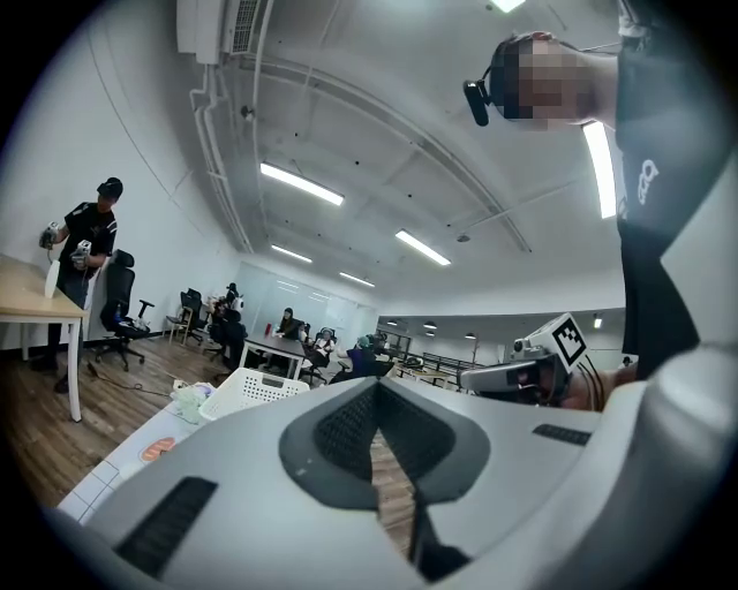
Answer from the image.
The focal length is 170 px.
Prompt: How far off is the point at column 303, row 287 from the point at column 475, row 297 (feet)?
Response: 16.8

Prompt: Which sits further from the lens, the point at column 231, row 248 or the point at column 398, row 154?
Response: point at column 231, row 248

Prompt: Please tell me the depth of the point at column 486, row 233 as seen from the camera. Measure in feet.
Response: 9.6

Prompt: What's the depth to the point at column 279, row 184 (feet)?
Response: 10.2

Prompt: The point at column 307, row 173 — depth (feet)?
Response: 9.0

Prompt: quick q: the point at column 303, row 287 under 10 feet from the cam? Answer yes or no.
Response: No

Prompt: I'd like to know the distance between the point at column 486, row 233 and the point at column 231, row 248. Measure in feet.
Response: 20.8

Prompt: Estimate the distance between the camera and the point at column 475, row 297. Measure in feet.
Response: 12.2

